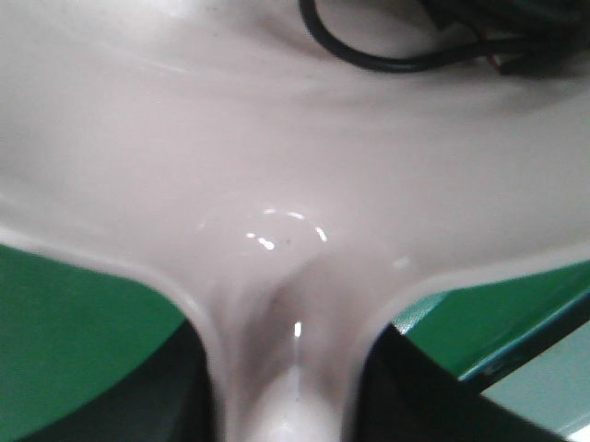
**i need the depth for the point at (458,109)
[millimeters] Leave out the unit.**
123

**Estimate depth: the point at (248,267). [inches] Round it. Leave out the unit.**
4

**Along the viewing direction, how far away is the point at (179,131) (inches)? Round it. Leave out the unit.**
5

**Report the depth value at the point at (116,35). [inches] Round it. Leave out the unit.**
5

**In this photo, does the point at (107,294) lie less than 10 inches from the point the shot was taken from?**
Yes.

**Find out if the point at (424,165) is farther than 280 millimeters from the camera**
No.

